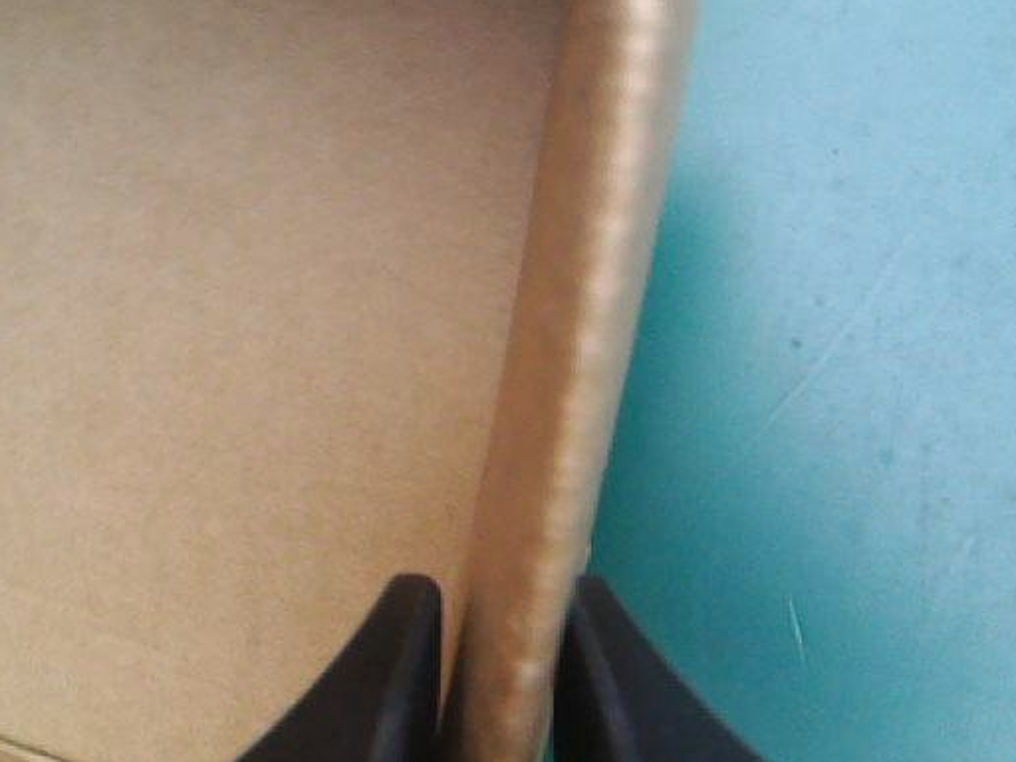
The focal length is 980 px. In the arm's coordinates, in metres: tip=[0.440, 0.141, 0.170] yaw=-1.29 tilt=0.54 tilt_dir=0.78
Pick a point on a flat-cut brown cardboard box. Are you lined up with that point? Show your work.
Flat-cut brown cardboard box: pixel (78, 564)
Where the gripper would land: (603, 589)
Offset right in the image ≈ -0.116 m
Offset up in the image ≈ 0.002 m
Image right, in the arm's axes = (cos(yaw), sin(yaw)) = (cos(-1.29), sin(-1.29)) = (0.277, -0.961)
Image up, in the arm's axes = (-sin(yaw), cos(yaw)) = (0.961, 0.277)
Move = offset right × image right + offset up × image up = -0.116 × (0.277, -0.961) + 0.002 × (0.961, 0.277) = (-0.030, 0.112) m
New position = tip + move = (0.440, 0.141) + (-0.030, 0.112) = (0.410, 0.253) m
Distance to move = √((-0.030)² + 0.112²) = 0.116 m
Lined up (within 0.02 m)? 0.116 ≥ 0.02, so no
